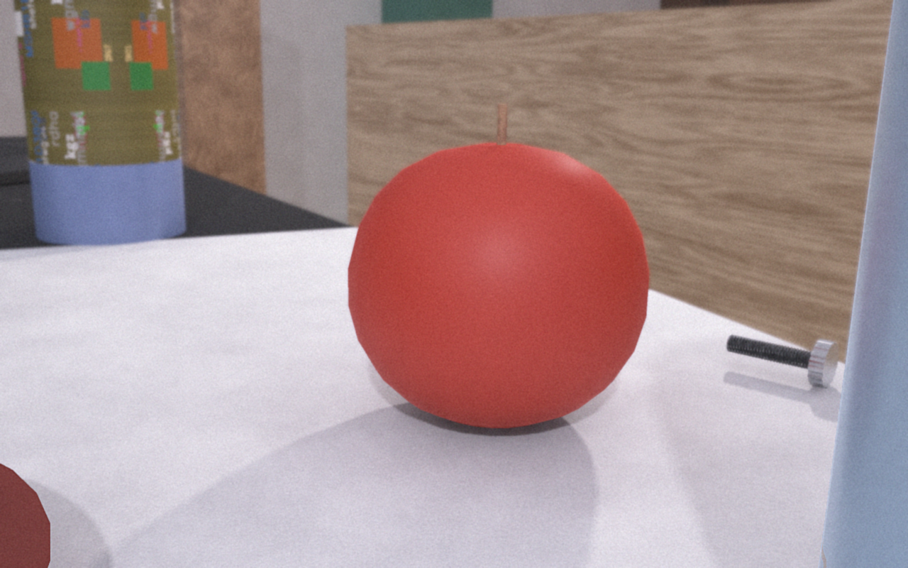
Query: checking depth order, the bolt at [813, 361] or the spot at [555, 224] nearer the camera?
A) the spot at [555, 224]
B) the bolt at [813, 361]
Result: A
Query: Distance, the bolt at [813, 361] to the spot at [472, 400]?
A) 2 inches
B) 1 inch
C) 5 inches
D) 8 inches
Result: C
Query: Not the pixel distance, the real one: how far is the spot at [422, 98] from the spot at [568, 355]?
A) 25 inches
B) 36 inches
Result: B
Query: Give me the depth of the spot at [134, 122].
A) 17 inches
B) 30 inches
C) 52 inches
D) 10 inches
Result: A
